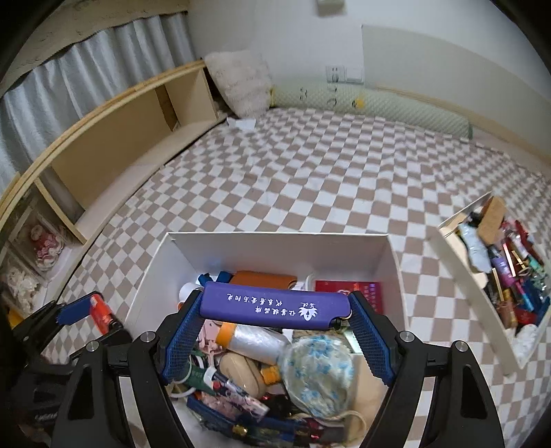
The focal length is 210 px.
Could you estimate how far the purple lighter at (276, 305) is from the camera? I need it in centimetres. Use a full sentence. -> From the viewpoint of this photo, the purple lighter at (276, 305) is 10.3 centimetres away.
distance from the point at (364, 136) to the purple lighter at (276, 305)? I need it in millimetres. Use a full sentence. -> The direct distance between the point at (364, 136) and the purple lighter at (276, 305) works out to 665 millimetres.
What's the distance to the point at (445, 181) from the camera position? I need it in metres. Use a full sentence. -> From where the picture was taken, the point at (445, 181) is about 0.409 metres away.
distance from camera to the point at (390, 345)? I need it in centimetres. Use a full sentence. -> The depth of the point at (390, 345) is 6.6 centimetres.
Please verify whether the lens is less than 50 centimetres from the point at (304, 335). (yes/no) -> yes
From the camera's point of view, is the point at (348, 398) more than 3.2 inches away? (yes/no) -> yes
